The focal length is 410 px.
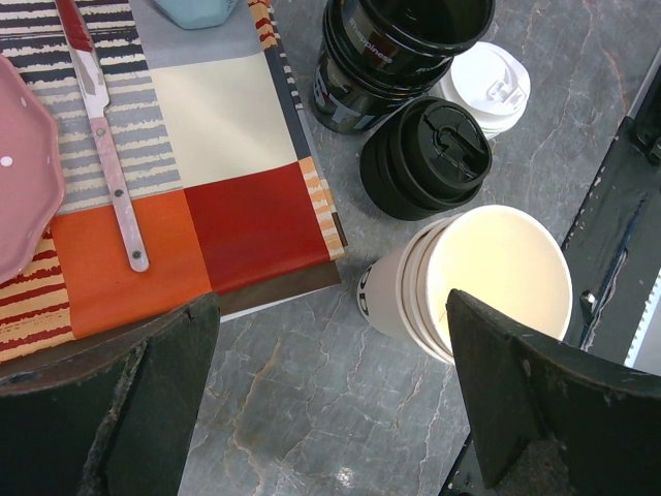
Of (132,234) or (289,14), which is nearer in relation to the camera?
(132,234)

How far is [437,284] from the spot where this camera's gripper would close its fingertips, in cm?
7.3

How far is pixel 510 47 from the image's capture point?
42.2cm

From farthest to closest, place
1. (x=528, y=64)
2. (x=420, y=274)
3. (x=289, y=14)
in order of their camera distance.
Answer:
(x=528, y=64)
(x=289, y=14)
(x=420, y=274)

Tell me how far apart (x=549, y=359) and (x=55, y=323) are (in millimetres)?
297

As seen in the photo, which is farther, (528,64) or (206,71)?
(528,64)

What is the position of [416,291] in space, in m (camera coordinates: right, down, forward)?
(0.042, 0.022, 0.212)

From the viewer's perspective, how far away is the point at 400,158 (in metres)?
0.29

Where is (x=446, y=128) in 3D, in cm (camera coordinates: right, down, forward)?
(8.3, -9.1, 30.5)

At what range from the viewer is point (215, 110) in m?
0.32

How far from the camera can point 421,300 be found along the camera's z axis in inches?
8.00

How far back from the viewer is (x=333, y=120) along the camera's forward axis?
1.081 ft

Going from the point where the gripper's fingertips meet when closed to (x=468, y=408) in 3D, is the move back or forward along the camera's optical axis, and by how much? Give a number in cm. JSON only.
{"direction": "back", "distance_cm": 2.5}

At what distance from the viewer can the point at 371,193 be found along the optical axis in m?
0.35

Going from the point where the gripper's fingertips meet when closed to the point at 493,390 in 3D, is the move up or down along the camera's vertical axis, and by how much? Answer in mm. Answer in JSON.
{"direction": "down", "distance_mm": 18}

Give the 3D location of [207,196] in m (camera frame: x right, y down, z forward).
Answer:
(-0.099, -0.040, 0.310)

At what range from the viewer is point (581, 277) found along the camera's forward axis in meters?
0.40

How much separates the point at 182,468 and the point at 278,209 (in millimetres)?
226

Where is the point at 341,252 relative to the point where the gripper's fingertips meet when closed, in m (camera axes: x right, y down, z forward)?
(0.005, -0.016, 0.174)

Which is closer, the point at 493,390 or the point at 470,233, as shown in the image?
the point at 493,390

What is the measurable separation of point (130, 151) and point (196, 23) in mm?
113

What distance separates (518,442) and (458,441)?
28.9cm

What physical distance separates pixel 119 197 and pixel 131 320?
87 mm

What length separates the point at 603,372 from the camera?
75 mm

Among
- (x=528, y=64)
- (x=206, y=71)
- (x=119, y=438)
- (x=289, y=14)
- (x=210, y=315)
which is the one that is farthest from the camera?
(x=528, y=64)

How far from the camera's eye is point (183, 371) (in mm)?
115

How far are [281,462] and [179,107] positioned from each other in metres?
0.28
